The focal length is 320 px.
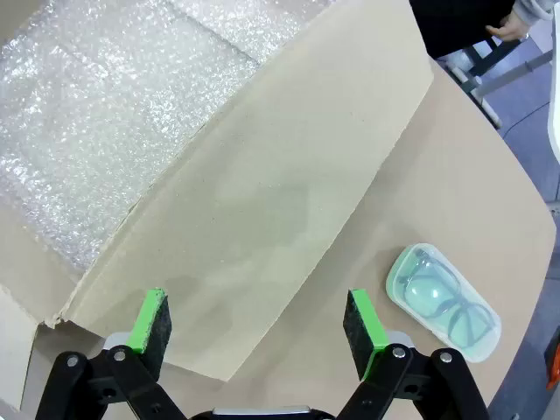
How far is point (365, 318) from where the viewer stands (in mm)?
112

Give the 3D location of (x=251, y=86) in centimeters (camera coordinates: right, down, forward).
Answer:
(-1.5, -6.8, 15.7)

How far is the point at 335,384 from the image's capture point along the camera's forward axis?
24.8 cm

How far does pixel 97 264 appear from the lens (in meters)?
0.129

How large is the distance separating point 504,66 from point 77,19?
89.64 inches

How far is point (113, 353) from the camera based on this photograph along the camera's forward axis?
0.086 metres

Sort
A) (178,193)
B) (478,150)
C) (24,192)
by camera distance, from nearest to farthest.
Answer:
(178,193)
(24,192)
(478,150)

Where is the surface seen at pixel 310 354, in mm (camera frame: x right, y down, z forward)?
(25, 116, 245)

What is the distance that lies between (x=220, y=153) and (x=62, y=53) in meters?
0.208

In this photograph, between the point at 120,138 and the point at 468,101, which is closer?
the point at 120,138

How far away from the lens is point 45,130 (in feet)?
0.652

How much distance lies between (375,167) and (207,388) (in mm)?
225

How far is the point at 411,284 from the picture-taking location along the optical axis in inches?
10.13

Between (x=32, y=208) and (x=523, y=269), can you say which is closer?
(x=32, y=208)

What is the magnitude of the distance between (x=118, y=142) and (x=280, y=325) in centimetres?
19.2

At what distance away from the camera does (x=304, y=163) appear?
0.189 metres

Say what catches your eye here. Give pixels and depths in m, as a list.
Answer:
- mint-green case (444, 302): 0.260 m

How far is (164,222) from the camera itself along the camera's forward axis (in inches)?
5.60
